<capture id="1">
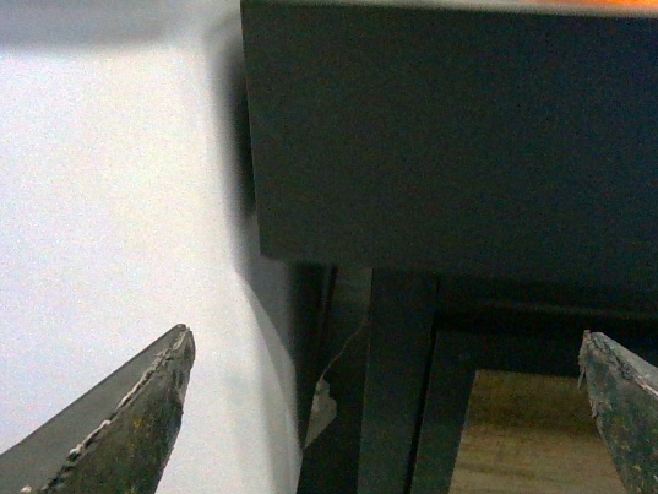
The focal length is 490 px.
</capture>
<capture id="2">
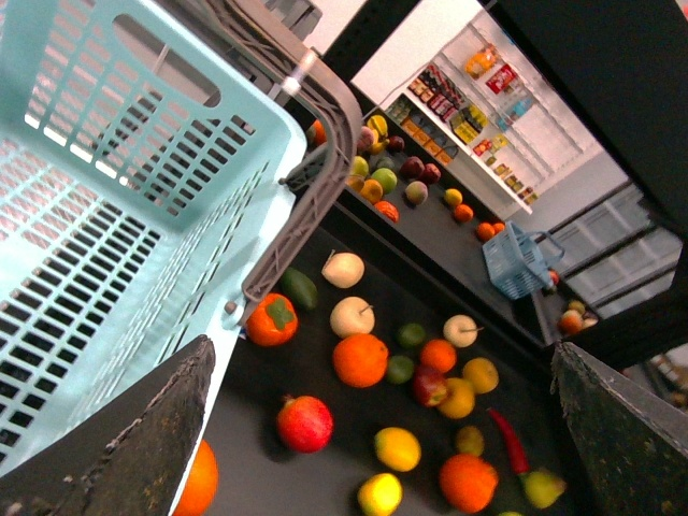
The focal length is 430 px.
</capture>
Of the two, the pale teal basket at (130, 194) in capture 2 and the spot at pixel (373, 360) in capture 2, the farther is the spot at pixel (373, 360) in capture 2.
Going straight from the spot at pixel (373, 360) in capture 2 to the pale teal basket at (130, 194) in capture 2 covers 46.7 cm.
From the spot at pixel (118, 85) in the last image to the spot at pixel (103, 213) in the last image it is 12.8 cm.
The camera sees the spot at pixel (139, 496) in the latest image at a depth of 7.2 cm.
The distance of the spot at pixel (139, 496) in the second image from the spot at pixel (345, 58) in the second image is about 84.3 cm.
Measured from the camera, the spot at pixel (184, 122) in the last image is 41.6 cm away.
